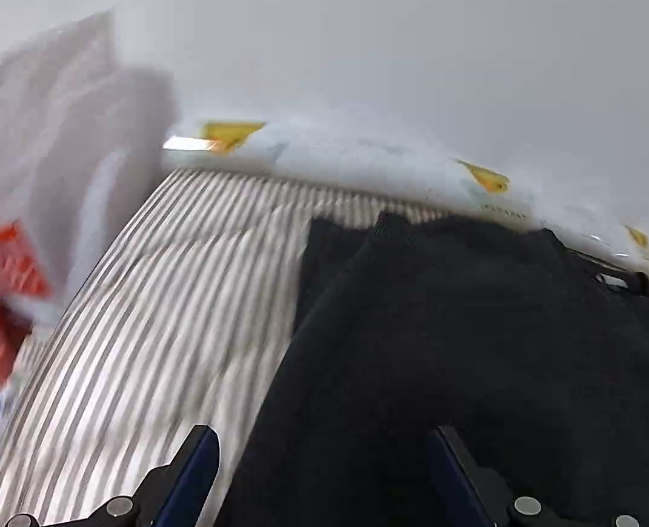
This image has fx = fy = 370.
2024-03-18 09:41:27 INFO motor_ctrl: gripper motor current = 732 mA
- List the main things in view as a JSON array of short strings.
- ["black garment", "striped fabric surface", "white plastic bag with red print", "long clear plastic packaging with yellow marks", "white wall", "two dark gripper fingers"]
- I'd like the distance from the camera to the white plastic bag at 45,127. (Unit: centimeters)
- About 23 centimeters.
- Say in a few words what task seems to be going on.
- handling or folding a garment
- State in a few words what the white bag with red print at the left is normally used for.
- carrying goods
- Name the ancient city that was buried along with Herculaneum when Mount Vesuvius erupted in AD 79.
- Pompeii
- If I drew a straight line from pixel 521,221 to the white plastic bag at 45,127, how long would it be? (Unit: centimeters)
- About 43 centimeters.
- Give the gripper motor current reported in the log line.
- 732 mA
- How far is the striped bed sheet at 160,309 from where the picture was taken? (Unit: centimeters)
- About 18 centimeters.
